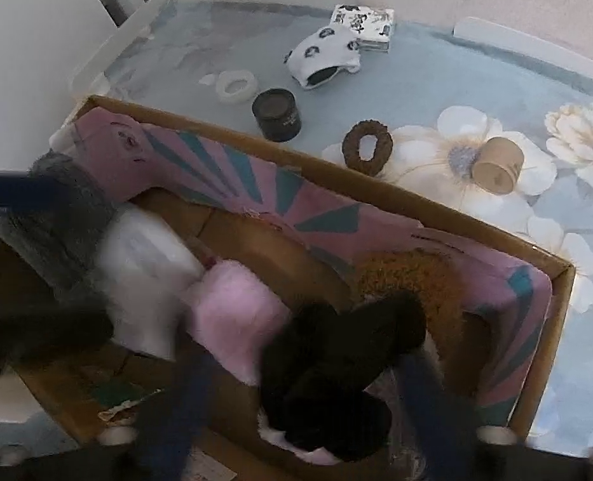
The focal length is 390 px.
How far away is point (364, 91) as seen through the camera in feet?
1.051

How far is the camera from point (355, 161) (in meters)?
0.287

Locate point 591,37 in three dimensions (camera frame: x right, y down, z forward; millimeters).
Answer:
(252, -180, 232)

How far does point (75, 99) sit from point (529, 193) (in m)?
0.481

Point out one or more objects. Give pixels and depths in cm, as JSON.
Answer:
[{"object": "cardboard box", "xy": [532, 373], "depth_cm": 13.0}]

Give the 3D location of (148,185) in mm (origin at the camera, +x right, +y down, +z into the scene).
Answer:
(-119, -45, 298)

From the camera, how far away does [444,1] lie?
0.963ft

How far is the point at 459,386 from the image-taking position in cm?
20.4

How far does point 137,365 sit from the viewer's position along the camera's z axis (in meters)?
0.256

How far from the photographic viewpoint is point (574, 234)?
0.233m

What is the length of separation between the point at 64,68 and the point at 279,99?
29.6 centimetres

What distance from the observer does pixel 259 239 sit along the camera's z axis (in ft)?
0.889

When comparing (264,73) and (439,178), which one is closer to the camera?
(439,178)

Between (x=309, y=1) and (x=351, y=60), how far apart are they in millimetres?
117

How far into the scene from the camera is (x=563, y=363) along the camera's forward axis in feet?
0.661

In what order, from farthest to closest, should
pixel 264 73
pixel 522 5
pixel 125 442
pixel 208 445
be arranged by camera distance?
pixel 264 73 > pixel 522 5 > pixel 208 445 > pixel 125 442

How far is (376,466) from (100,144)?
0.281 meters

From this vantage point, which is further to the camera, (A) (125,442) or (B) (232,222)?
(B) (232,222)
